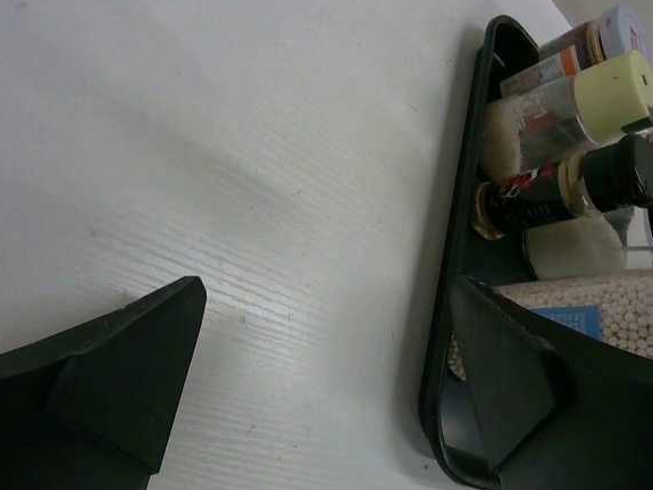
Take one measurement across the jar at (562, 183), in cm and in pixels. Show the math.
Real span ≈ 3.4 cm
Endpoints: (557, 161), (570, 218)
Span in the image = √((570 − 557)² + (218 − 161)²) = 58 px
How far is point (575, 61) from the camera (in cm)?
30.9
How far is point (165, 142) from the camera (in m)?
0.185
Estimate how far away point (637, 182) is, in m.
0.226
